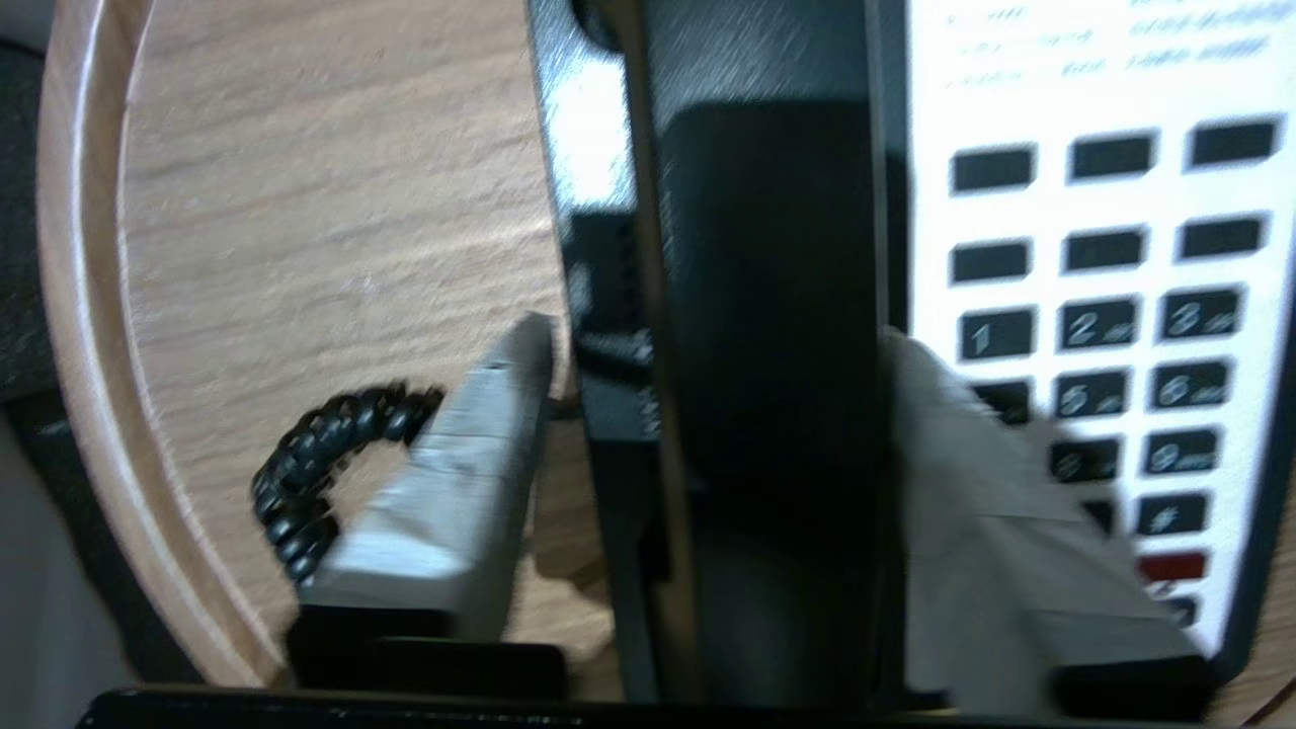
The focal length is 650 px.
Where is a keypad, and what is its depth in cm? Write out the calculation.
Pixel: (1199, 312)
Edge pixels: (1161, 316), (1239, 311)
Size in pixels = √((1239 - 1161)² + (316 - 311)²) = 78 px
Physical size ≈ 1.4 cm
Distance from the camera = focal length × physical size / size in pixels = 650 × 1.4 / 78 = 11.7 cm
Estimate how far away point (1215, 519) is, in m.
0.139
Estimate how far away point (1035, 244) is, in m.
0.124
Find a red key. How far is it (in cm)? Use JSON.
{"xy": [1181, 565], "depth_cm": 14.3}
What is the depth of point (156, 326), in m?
0.181
